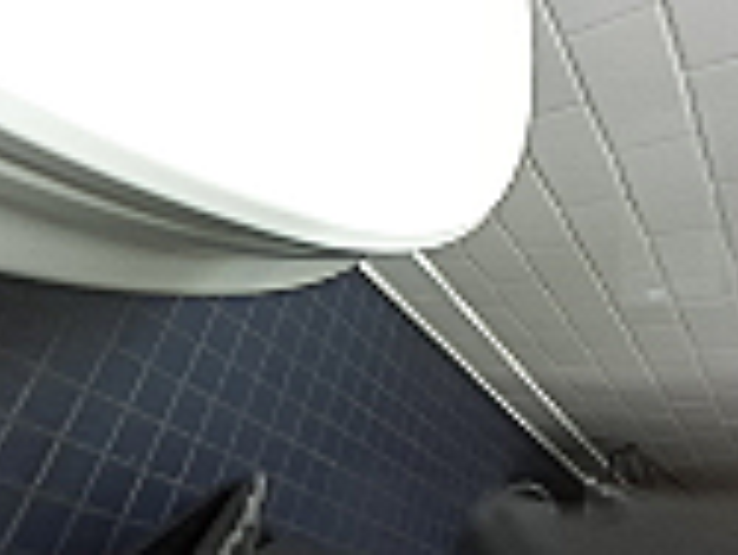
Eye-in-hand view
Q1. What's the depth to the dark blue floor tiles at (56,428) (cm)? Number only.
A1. 49.5

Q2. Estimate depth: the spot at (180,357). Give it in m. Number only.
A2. 0.615

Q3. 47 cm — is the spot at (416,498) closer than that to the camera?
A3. Nope

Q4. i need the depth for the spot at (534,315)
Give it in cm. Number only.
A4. 91.6

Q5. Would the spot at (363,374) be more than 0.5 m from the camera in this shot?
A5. Yep

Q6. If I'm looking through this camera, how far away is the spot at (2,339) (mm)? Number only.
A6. 469

